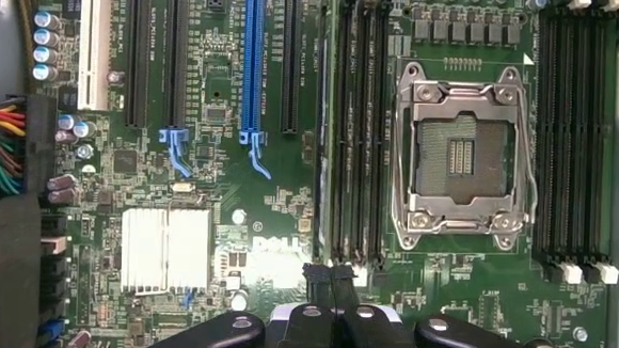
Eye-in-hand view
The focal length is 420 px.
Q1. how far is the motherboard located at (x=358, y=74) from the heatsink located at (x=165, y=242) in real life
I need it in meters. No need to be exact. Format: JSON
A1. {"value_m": 0.14}

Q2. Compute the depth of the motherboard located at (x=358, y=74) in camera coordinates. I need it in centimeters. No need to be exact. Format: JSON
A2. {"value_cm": 23}

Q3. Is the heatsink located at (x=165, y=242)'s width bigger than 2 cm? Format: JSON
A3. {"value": true}

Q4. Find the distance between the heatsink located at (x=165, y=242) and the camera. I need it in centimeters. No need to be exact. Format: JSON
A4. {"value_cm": 22}

